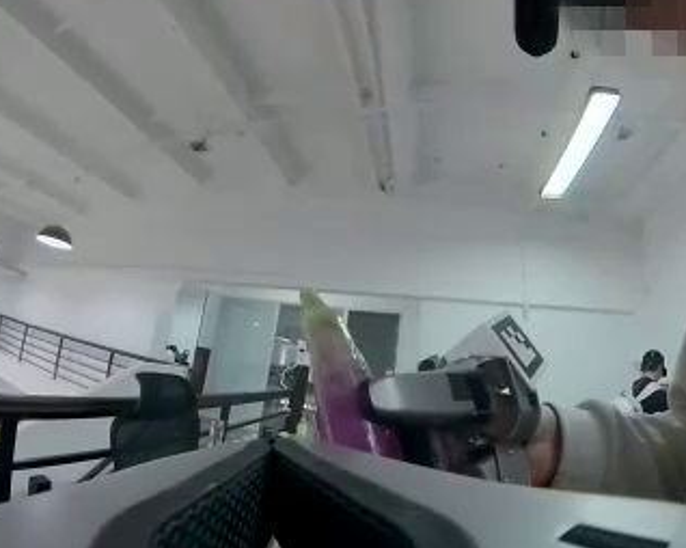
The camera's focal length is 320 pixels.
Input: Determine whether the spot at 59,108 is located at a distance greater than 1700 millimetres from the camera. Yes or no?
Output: yes
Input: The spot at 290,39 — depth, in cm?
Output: 220.0 centimetres
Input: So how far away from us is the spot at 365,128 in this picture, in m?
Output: 2.769 metres
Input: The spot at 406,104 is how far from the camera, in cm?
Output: 246.5 centimetres
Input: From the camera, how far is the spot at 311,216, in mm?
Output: 3965 millimetres
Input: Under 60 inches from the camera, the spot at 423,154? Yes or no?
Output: no
